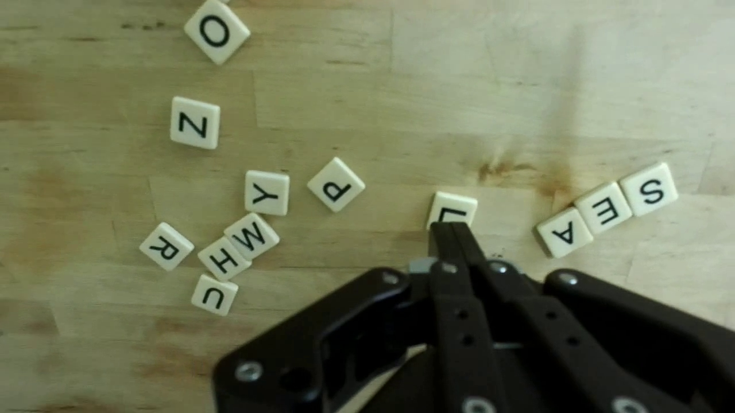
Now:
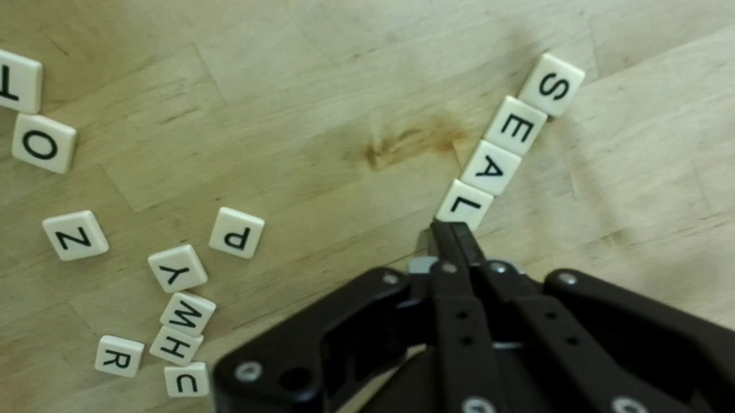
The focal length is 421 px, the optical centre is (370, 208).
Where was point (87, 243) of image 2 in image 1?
[203, 134]
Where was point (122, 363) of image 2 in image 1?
[166, 254]
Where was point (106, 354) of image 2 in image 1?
[158, 239]
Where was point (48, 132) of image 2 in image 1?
[228, 24]
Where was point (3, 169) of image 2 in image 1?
[163, 36]
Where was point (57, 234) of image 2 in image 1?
[181, 114]
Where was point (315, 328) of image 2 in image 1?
on the gripper
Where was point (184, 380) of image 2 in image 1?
[213, 293]
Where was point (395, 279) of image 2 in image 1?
on the gripper
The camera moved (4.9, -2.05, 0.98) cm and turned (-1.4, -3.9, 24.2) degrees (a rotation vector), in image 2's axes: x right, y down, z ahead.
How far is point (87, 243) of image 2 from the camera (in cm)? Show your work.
In image 1: (203, 134)
Lens distortion: small
Without the rotation = (203, 134) rotated by (1.4, 3.9, -24.2) degrees = (217, 193)
Disparity in x = 217 − 87 = 130 px
Pixels from centre = 217 − 370 = -153 px
Depth = (focal length × move right − pixels from centre × move ahead) / disparity = (421 × 4.9 − (-153) × 0.98) / 130 = (2062.9 − (-149.94)) / 130 = 2212.84 / 130 = 17.0 cm
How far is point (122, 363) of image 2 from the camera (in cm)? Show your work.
In image 1: (166, 254)
Lens distortion: small
Without the rotation = (166, 254) rotated by (1.4, 3.9, -24.2) degrees = (233, 314)
Disparity in x = 233 − 122 = 111 px
Pixels from centre = 233 − 370 = -137 px
Depth = (focal length × move right − pixels from centre × move ahead) / disparity = (421 × 4.9 − (-137) × 0.98) / 111 = (2062.9 − (-134.26)) / 111 = 2197.16 / 111 = 19.8 cm
